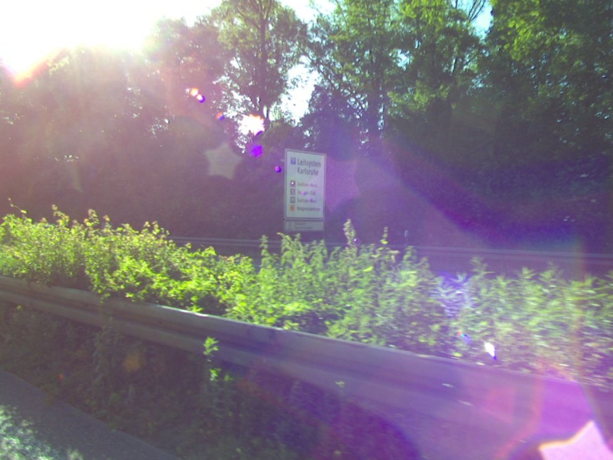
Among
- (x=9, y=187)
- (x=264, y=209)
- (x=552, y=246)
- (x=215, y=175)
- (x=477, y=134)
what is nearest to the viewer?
(x=552, y=246)

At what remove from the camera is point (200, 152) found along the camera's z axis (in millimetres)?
32370

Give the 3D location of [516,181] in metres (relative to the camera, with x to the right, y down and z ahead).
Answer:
(7.50, -1.68, 19.22)

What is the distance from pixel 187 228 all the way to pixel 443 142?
1620cm

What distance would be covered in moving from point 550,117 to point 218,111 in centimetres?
3324

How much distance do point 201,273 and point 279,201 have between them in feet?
67.0

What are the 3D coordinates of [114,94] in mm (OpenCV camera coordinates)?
(-14882, -10261, 42808)

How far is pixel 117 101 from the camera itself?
4247 centimetres

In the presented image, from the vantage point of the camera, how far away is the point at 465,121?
21.6 m

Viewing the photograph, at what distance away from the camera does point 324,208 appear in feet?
82.9

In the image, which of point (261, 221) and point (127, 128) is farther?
point (127, 128)

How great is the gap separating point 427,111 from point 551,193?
18.2 ft

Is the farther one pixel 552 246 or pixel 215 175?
pixel 215 175

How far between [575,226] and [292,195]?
37.5ft

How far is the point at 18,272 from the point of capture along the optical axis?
6493 mm

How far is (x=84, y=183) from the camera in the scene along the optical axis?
4074 centimetres

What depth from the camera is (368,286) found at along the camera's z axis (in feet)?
46.3

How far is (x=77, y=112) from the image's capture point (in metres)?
42.8

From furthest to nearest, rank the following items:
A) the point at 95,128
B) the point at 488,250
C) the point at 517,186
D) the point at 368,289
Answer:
the point at 95,128 → the point at 517,186 → the point at 488,250 → the point at 368,289

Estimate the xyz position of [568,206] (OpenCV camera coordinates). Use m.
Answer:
(8.88, -0.79, 18.18)

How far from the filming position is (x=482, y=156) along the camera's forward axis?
67.0 feet

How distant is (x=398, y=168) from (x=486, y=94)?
4862mm
